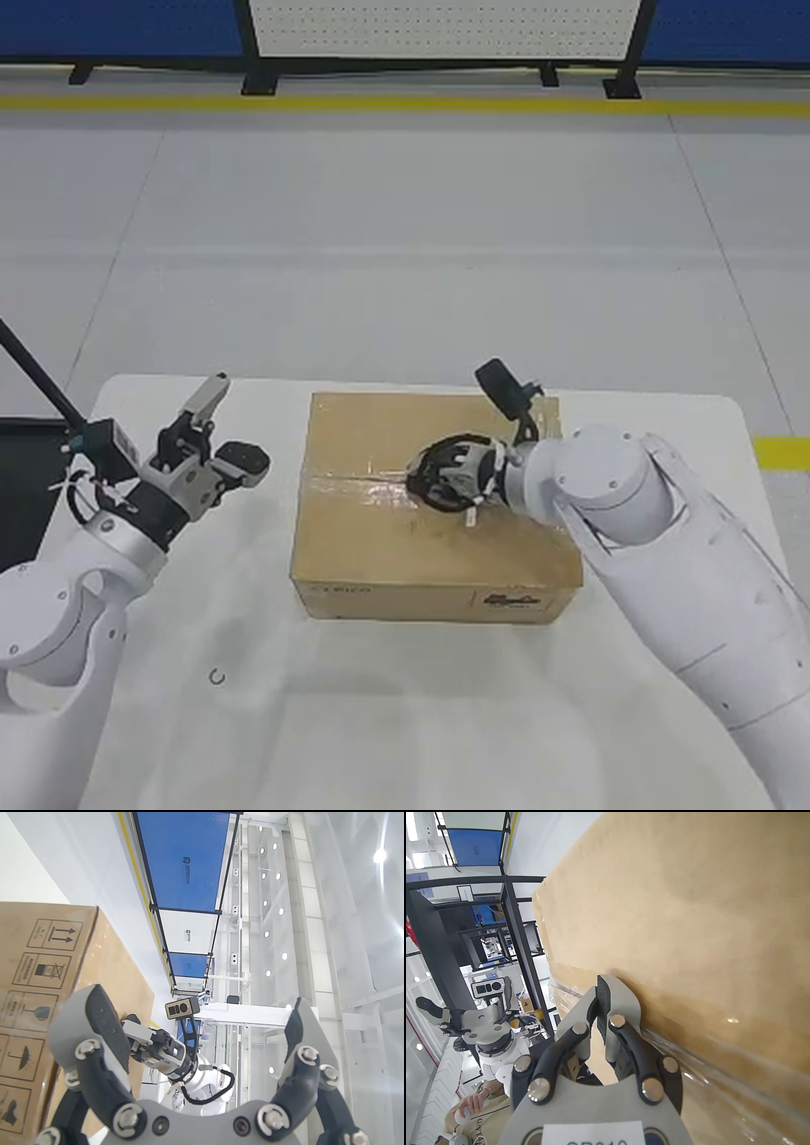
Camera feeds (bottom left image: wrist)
Seen from the camera, the box at pixel (19,1003) lies at a depth of 15.8 cm.
The estimated depth of the spot at pixel (82,956) from the camera is 18.0 cm.
Measured point to point, the spot at pixel (82,956) and the box at pixel (19,1003) are 6.6 cm apart.
Straight-line distance, the spot at pixel (43,999) to the spot at pixel (119,849): 229.9 cm.
